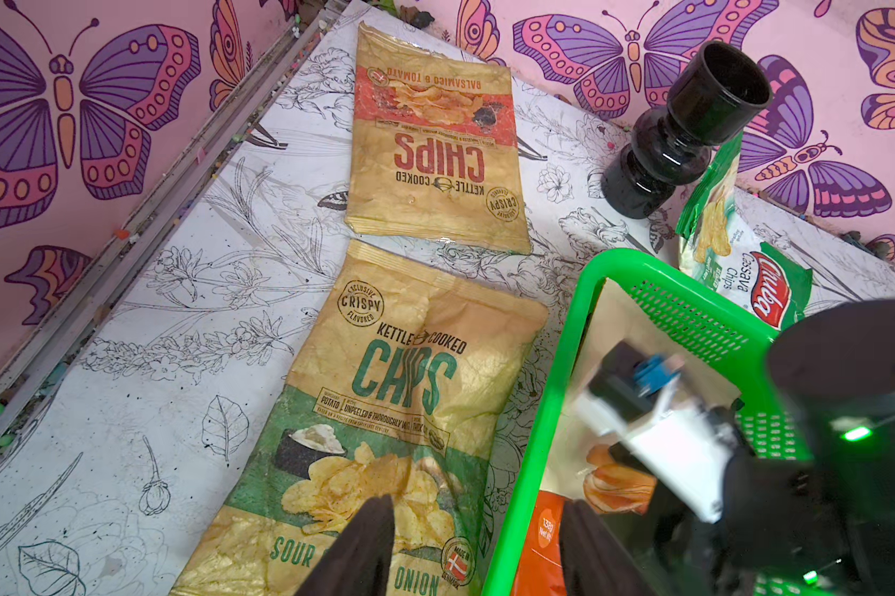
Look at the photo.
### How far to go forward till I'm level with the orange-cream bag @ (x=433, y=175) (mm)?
Approximately 381 millimeters.

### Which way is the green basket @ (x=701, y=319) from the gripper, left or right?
Should be right.

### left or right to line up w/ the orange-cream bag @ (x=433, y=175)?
It's left for the orange-cream bag @ (x=433, y=175).

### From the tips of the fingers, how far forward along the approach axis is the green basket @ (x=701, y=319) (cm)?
26.0 centimeters.

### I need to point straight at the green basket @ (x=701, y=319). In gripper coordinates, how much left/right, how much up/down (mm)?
The gripper should go 224 millimeters right and 80 millimeters down.

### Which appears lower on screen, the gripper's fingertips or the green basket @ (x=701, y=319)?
In the image, the gripper's fingertips appear lower than the green basket @ (x=701, y=319).

